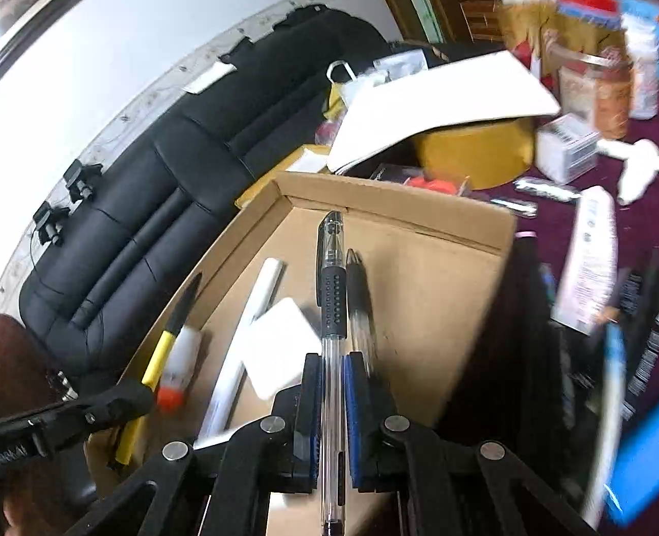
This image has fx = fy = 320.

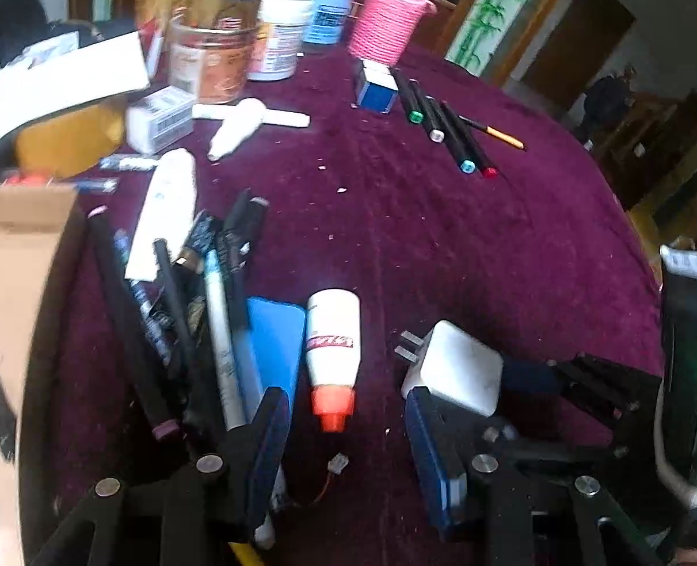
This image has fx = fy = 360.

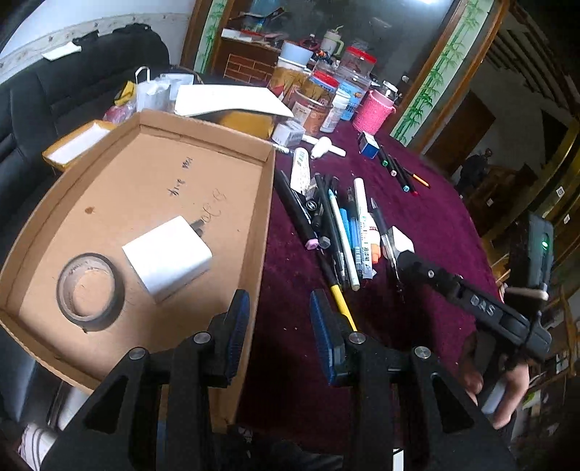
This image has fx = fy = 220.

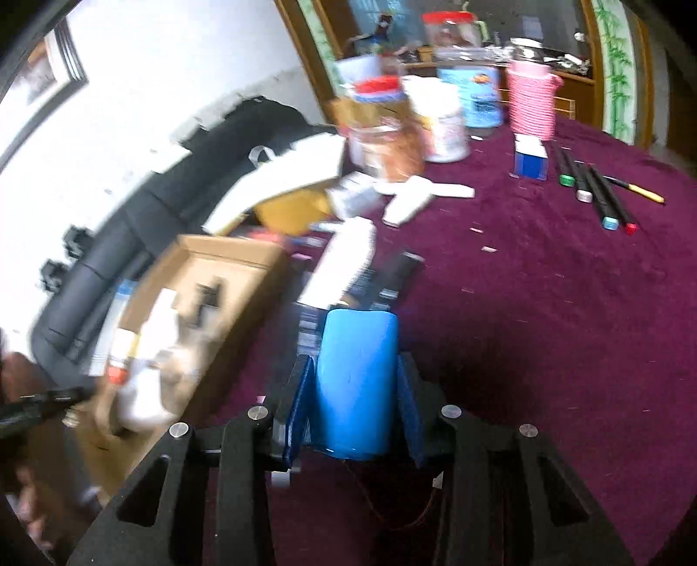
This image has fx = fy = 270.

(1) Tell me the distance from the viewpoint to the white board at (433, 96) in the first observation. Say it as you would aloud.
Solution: twenty-four centimetres
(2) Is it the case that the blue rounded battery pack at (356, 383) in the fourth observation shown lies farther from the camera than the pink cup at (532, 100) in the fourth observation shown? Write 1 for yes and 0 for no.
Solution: 0
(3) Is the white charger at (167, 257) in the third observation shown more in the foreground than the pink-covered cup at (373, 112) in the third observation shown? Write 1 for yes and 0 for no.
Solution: 1
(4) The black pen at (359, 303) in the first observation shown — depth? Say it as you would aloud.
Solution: nineteen centimetres
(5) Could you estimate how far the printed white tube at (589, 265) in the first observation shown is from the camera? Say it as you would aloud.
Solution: thirteen centimetres
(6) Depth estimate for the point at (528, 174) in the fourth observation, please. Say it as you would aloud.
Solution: twenty-six centimetres
